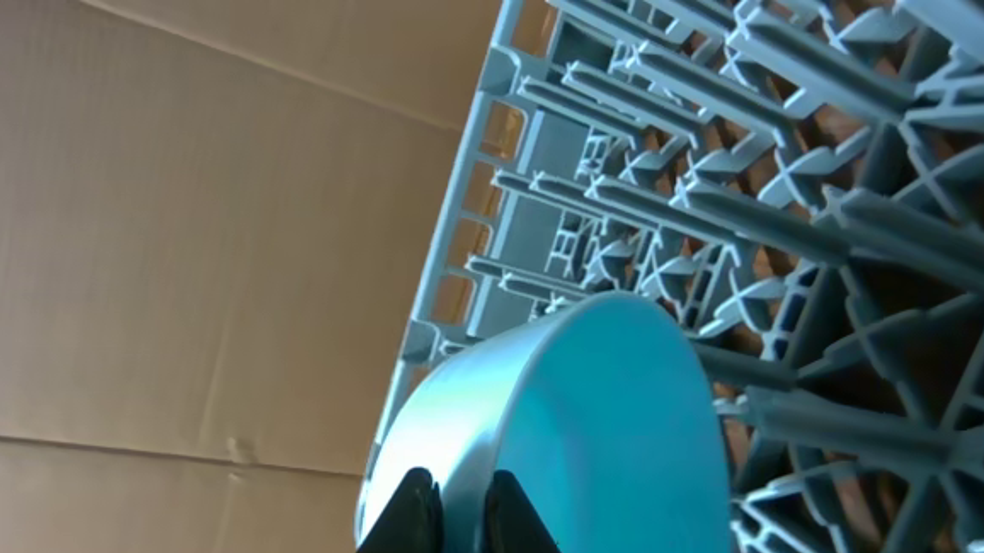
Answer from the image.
Input: Right or left: which way to slide the gripper toward the bowl near (601,427)?
Output: Right
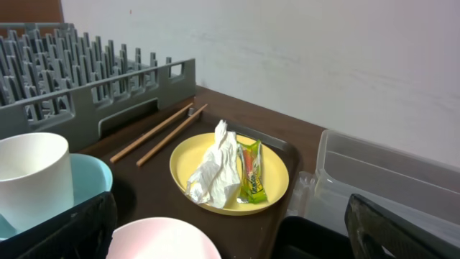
Input: Right or left: which way to slide the gripper toward the white bowl near (162,241)?
Output: Left
